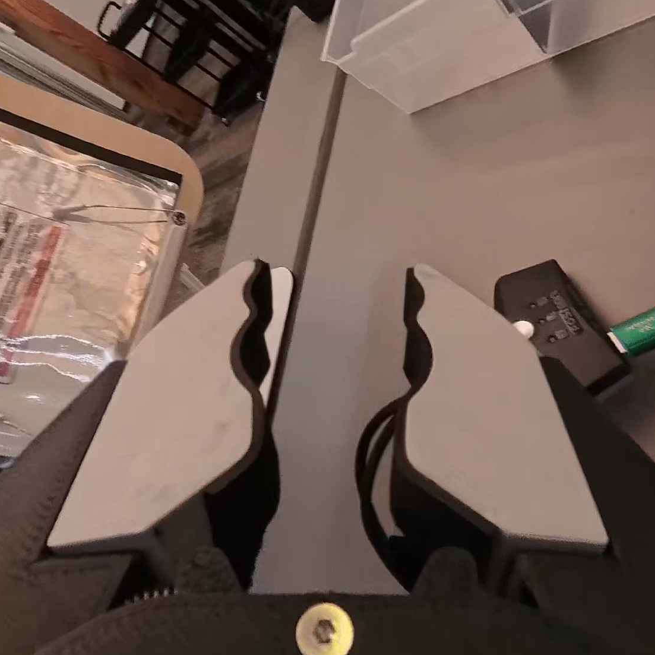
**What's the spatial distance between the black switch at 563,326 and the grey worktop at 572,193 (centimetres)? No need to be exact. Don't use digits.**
ten centimetres

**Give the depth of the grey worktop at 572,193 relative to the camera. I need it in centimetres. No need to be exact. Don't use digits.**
thirty centimetres

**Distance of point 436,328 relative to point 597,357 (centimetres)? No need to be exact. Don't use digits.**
seventeen centimetres

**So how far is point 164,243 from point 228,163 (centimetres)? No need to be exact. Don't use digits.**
two hundred thirty centimetres

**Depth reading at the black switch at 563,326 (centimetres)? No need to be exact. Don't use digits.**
twenty-five centimetres

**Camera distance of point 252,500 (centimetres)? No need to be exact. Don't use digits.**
seven centimetres

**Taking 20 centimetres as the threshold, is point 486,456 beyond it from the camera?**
no

